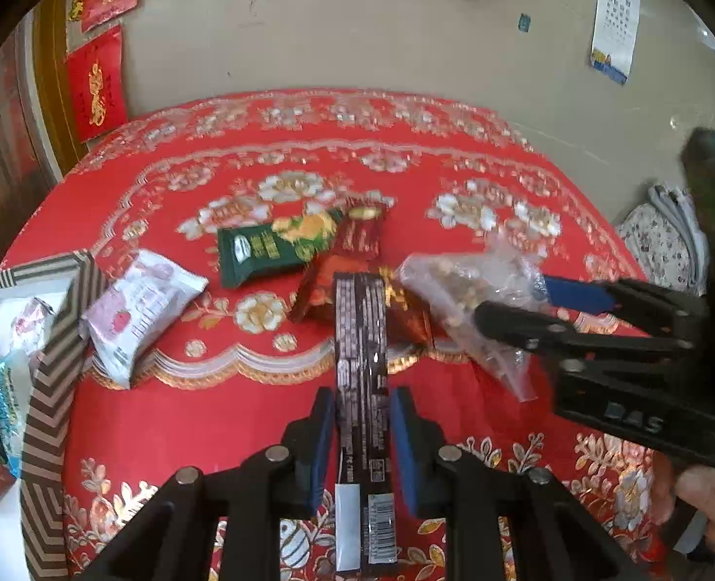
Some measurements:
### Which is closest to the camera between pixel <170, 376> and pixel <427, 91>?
Pixel <170, 376>

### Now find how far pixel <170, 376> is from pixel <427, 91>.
Roughly 68.6cm

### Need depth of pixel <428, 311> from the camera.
Roughly 16.0cm

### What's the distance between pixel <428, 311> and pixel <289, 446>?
Roughly 10.7cm

